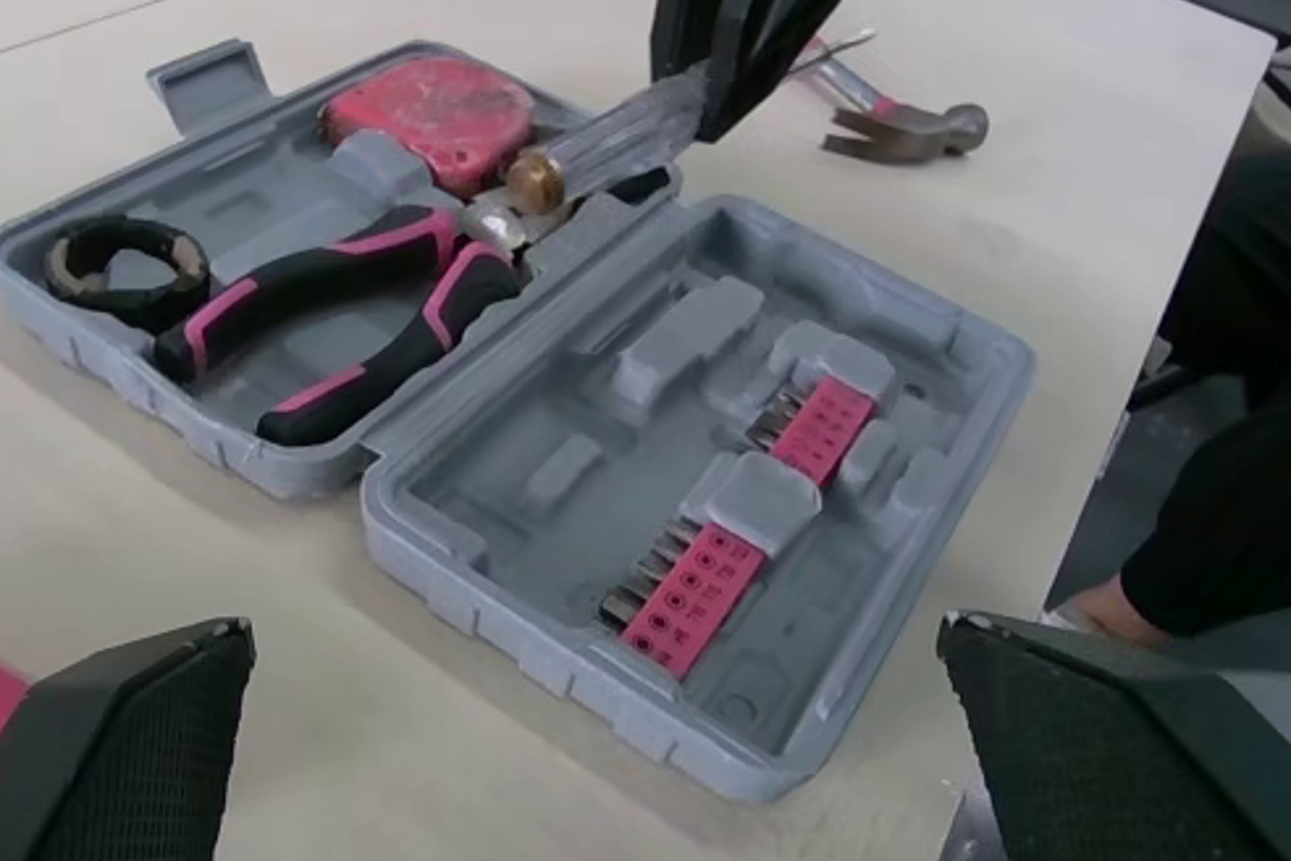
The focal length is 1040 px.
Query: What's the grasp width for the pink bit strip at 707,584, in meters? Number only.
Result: 0.016
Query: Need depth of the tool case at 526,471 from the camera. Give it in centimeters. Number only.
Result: 26.0
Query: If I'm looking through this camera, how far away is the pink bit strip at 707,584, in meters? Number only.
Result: 0.238
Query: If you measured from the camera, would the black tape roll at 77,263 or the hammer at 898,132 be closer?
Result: black tape roll
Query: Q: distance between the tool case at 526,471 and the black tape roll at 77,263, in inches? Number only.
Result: 5.4
